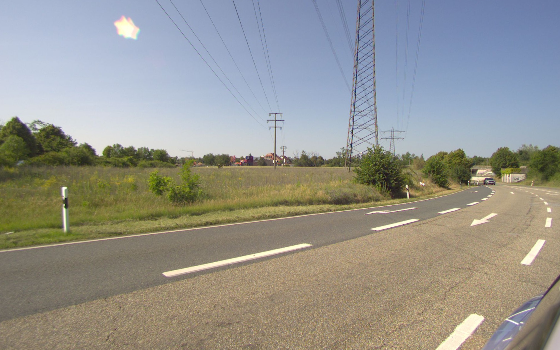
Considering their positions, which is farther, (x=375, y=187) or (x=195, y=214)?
(x=375, y=187)

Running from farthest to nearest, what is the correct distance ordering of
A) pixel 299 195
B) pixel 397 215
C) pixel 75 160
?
pixel 75 160 > pixel 299 195 > pixel 397 215

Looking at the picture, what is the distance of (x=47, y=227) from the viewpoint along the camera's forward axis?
8068 mm

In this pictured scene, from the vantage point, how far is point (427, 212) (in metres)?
12.4

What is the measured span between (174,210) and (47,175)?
1714cm

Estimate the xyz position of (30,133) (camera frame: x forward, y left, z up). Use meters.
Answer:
(76.34, 64.92, 10.46)

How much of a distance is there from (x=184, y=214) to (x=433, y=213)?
388 inches

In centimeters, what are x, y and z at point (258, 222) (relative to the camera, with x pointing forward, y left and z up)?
(940, 67, -145)

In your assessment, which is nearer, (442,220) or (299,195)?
(442,220)

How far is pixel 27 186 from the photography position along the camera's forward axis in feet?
55.5

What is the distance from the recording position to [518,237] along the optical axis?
7516 mm

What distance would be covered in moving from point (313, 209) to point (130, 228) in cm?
712

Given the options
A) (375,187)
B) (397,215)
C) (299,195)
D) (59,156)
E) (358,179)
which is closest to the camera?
(397,215)

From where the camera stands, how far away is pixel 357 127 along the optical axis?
63.4 m

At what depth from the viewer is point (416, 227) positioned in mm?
8745

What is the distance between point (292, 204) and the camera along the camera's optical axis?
14104 mm

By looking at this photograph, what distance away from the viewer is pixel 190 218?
32.2ft

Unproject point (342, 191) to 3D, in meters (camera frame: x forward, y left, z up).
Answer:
(18.36, -3.85, -1.00)

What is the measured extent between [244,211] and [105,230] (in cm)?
504

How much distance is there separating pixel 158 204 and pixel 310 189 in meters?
9.02

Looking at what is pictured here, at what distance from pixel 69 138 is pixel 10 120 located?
34434 millimetres

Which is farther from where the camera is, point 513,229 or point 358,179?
point 358,179

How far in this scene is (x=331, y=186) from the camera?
2069 cm
